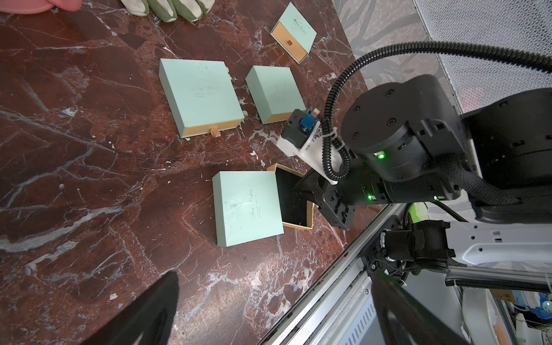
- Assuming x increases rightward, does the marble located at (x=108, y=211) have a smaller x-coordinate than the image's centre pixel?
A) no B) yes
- B) yes
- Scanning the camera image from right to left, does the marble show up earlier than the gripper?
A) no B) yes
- A) no
